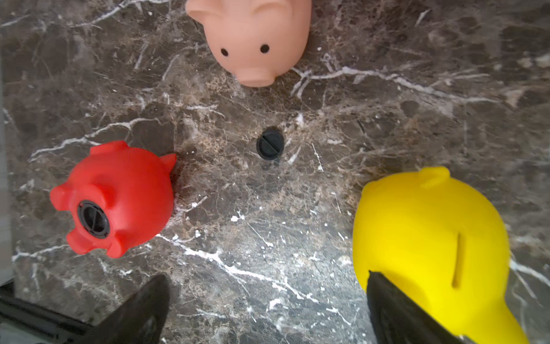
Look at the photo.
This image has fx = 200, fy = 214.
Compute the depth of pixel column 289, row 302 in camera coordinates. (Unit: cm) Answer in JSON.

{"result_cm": 26.6}

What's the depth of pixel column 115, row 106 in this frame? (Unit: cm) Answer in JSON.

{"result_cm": 31.0}

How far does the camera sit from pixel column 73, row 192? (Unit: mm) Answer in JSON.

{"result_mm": 204}

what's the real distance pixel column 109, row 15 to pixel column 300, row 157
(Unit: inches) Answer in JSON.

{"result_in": 14.1}

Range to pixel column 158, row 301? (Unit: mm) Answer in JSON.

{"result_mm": 86}

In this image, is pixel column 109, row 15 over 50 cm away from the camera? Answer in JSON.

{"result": false}

